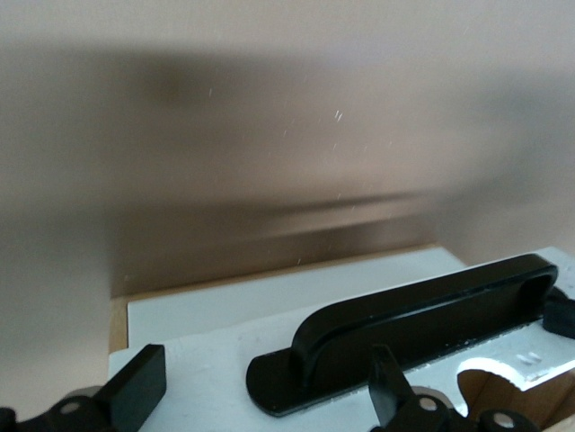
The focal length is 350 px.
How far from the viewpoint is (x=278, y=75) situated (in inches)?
9.68

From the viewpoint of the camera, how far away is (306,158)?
29.1 cm

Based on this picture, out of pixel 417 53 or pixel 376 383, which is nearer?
pixel 376 383

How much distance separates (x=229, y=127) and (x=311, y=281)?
0.16m

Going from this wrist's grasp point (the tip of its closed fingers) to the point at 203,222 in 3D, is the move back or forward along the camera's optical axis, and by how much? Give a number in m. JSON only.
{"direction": "forward", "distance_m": 0.115}

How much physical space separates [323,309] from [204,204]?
5.71 inches

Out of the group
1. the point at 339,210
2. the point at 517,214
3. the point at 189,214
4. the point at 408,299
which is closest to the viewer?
the point at 408,299

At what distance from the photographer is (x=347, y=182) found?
322 millimetres

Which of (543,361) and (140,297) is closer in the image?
(543,361)

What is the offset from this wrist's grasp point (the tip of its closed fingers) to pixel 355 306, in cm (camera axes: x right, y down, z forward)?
(4.1, -2.1, 0.1)

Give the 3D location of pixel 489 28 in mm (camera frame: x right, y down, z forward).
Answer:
(174, -167, 302)

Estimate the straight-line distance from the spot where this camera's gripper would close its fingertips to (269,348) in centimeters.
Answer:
2.2

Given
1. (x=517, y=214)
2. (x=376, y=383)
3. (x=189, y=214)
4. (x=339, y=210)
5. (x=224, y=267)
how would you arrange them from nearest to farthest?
(x=376, y=383) < (x=189, y=214) < (x=224, y=267) < (x=339, y=210) < (x=517, y=214)

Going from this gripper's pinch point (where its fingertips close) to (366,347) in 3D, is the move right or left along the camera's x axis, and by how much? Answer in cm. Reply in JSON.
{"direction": "right", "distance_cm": 4.7}

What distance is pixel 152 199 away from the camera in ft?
0.83

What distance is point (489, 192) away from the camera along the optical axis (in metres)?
0.42

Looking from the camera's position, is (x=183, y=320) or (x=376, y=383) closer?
(x=376, y=383)

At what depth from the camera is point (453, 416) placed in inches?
4.00

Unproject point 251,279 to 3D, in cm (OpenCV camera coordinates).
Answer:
(-3.7, 5.6, 32.6)

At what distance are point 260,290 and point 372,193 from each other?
142mm

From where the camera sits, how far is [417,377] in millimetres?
174

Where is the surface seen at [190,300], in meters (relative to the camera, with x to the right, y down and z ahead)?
(-0.084, 0.067, 0.293)

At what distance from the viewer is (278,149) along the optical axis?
0.904 feet

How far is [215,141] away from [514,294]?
0.22m

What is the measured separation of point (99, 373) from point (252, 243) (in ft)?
0.59

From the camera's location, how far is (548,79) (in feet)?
1.20

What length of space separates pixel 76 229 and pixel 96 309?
0.244 ft
